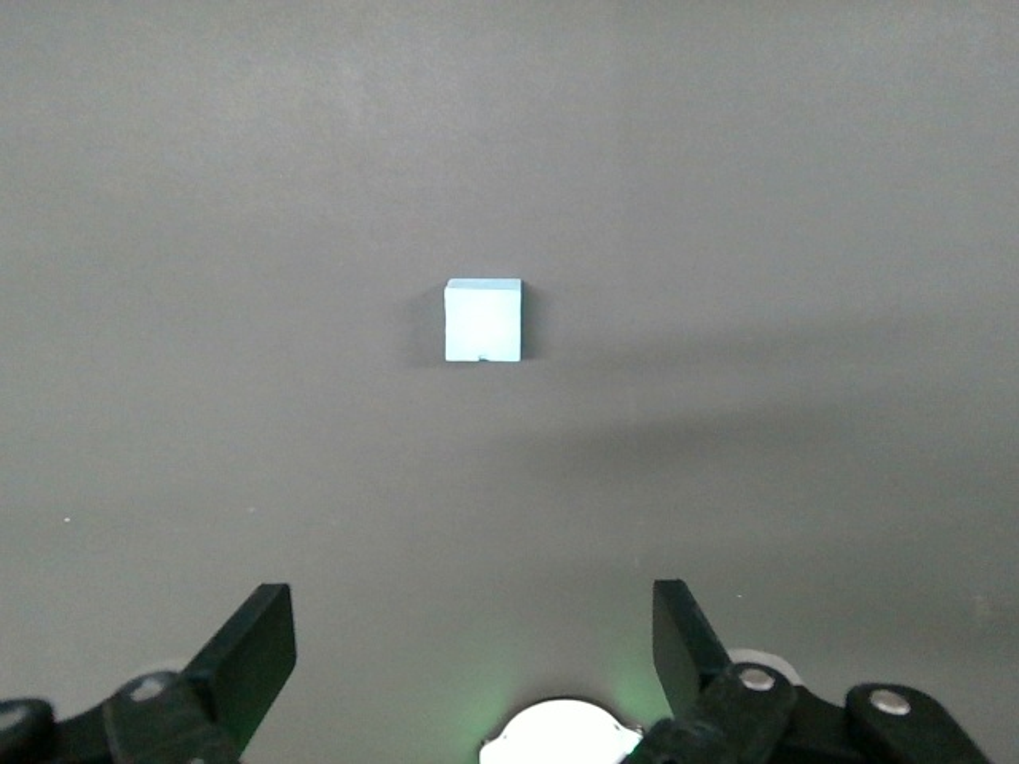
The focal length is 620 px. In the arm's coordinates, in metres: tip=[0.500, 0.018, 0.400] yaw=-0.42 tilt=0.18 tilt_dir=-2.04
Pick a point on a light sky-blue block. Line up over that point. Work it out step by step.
Light sky-blue block: pixel (483, 306)
Where the gripper would land: (505, 347)
Error right in the image ≈ -0.017 m
Error up in the image ≈ 0.034 m
Image right, in the arm's axes = (cos(yaw), sin(yaw)) = (cos(-0.42), sin(-0.42)) = (0.913, -0.408)
Image up, in the arm's axes = (-sin(yaw), cos(yaw)) = (0.408, 0.913)
Move = error right · image right + error up · image up = -0.017 · (0.913, -0.408) + 0.034 · (0.408, 0.913) = (-0.002, 0.038) m
Target = tip + move = (0.500, 0.018) + (-0.002, 0.038) = (0.498, 0.056) m
Length of the move = √((-0.002)² + 0.038²) = 0.038 m
Already lined up (within 0.02 m)? 0.038 ≥ 0.02, so no
